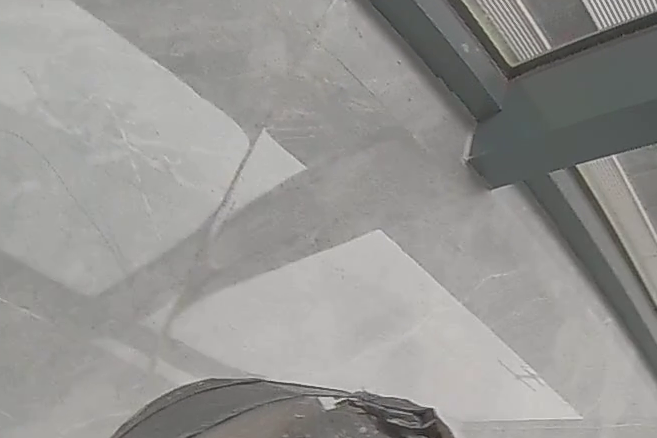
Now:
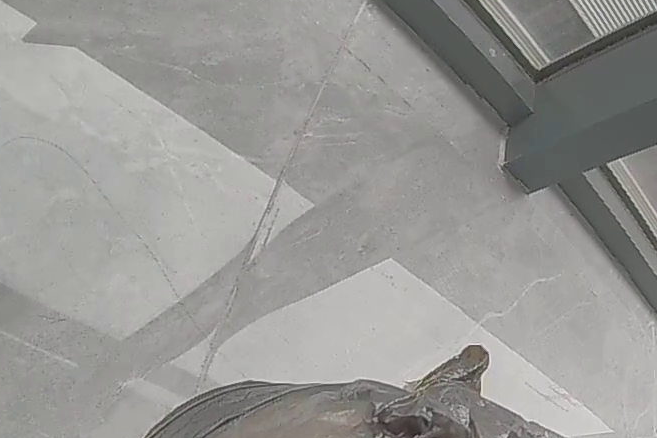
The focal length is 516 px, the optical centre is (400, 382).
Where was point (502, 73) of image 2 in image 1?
[473, 69]
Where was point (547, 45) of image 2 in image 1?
[522, 42]
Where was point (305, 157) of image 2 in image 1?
[264, 150]
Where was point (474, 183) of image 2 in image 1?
[435, 179]
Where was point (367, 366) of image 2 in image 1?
[308, 358]
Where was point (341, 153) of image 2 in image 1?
[302, 147]
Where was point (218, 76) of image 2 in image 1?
[184, 69]
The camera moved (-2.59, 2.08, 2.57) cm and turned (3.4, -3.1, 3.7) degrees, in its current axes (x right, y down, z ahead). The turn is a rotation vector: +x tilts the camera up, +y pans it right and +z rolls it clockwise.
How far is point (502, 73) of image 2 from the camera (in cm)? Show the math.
Same point in image 1: (473, 69)
Lens distortion: too large to triangulate
Depth by eye ~ 58.9 cm
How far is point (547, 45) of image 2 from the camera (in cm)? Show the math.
Same point in image 1: (522, 42)
Lens distortion: too large to triangulate
Depth by eye ~ 60.5 cm
